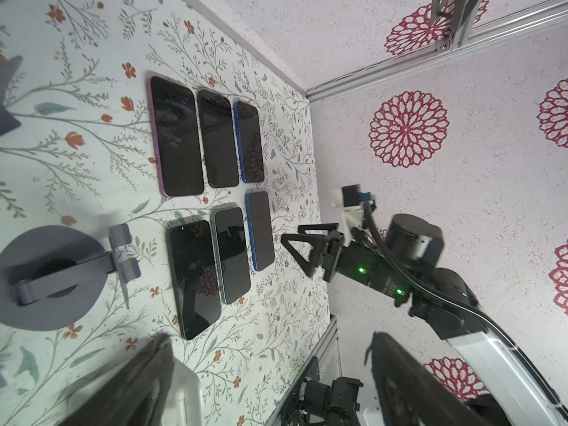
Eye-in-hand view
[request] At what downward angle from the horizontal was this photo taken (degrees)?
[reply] 29°
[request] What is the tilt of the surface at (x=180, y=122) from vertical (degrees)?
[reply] 88°
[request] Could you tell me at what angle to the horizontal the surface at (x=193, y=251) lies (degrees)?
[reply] 1°
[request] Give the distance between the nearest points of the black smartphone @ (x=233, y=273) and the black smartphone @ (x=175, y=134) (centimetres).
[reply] 4.6 cm
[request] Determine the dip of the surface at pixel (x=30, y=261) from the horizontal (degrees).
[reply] 1°
